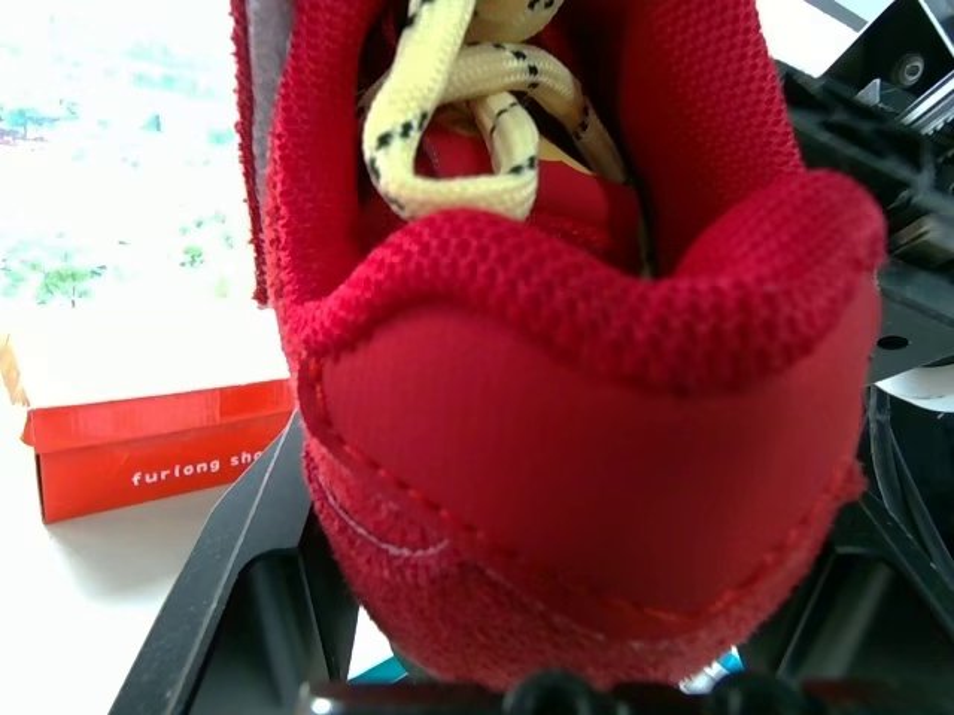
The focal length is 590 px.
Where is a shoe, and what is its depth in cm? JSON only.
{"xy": [582, 462], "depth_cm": 5.0}
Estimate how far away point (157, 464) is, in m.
0.38
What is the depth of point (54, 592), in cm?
31.4
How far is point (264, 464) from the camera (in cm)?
7.4
